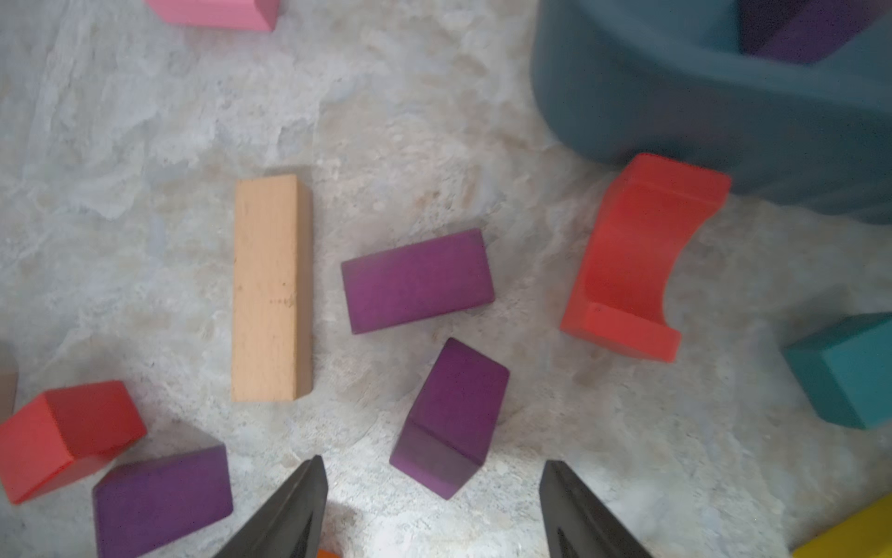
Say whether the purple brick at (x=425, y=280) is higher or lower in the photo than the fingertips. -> higher
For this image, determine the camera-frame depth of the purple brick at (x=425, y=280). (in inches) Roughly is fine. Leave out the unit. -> 5
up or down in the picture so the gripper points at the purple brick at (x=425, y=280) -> up
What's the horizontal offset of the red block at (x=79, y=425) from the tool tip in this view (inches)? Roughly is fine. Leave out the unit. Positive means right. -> -6
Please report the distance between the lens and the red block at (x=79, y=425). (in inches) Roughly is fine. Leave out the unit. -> 5
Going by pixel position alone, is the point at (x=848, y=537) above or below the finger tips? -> below
